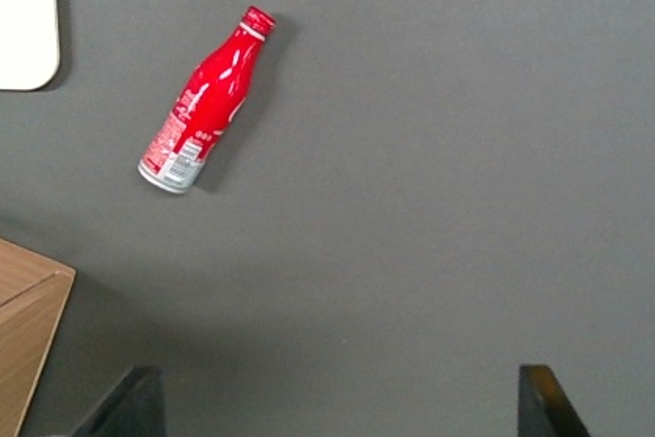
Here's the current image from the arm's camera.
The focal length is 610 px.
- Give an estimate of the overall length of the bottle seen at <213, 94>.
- 18.6 cm
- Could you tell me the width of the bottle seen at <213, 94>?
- 5.0 cm
